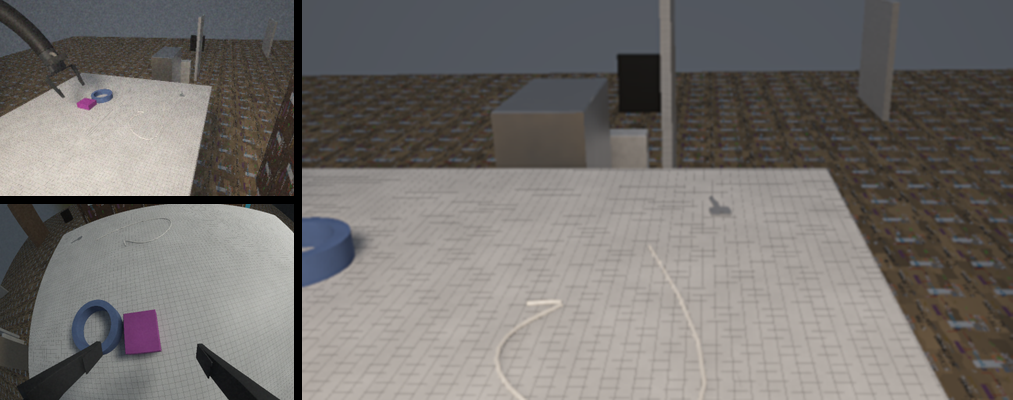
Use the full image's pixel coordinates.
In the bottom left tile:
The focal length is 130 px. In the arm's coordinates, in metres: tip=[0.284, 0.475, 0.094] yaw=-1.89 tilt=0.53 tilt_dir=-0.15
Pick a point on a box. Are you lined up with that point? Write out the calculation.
Box: at (141, 332)
Spot straight below the gripper: (156, 354)
Error right in the picture ≈ -0.020 m
Error up in the picture ≈ 0.031 m
Picture right, in the arm's axes = (cos(yaw), sin(yaw)) = (cos(-1.89), sin(-1.89)) = (-0.314, -0.949)
Picture up, in the arm's axes = (-sin(yaw), cos(yaw)) = (0.949, -0.314)
Move = error right × picture right + error up × picture up = -0.020 × (-0.314, -0.949) + 0.031 × (0.949, -0.314) = (0.036, 0.009) m
Goal = tip + move = (0.284, 0.475) + (0.036, 0.009) = (0.320, 0.484) m
Length of the move = √(0.036² + 0.009²) = 0.037 m
Lined up (within 0.02 m)? 0.037 ≥ 0.02, so no
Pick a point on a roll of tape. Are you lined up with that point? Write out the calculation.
Roll of tape: at (86, 314)
Spot straight below the gripper: (156, 354)
Error right in the picture ≈ -0.139 m
Error up in the picture ≈ 0.066 m
Picture right, in the arm's axes = (cos(yaw), sin(yaw)) = (cos(-1.89), sin(-1.89)) = (-0.314, -0.949)
Picture up, in the arm's axes = (-sin(yaw), cos(yaw)) = (0.949, -0.314)
Move = error right × picture right + error up × picture up = -0.139 × (-0.314, -0.949) + 0.066 × (0.949, -0.314) = (0.106, 0.111) m
Goal = tip + move = (0.284, 0.475) + (0.106, 0.111) = (0.390, 0.586) m
Length of the move = √(0.106² + 0.111²) = 0.153 m
Lined up (within 0.02 m)? 0.153 ≥ 0.02, so no
